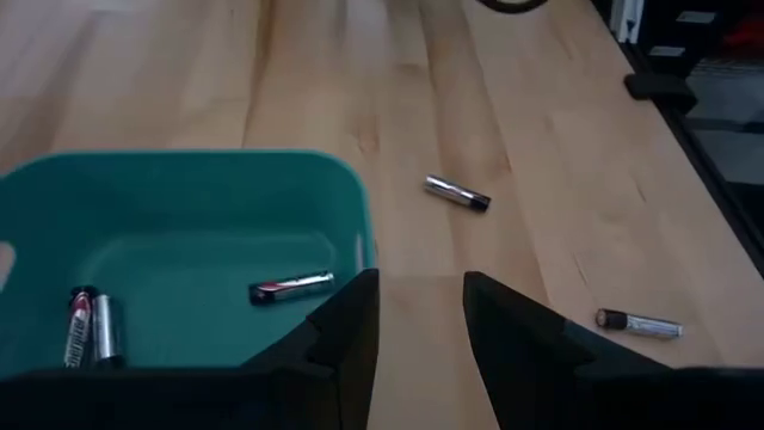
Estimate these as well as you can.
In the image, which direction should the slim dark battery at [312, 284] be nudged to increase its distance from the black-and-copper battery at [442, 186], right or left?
left

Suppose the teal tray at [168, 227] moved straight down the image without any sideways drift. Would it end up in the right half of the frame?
no

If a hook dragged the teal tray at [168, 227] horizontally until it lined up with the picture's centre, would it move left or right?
right

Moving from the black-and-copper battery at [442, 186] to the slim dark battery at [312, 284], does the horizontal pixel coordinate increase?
no

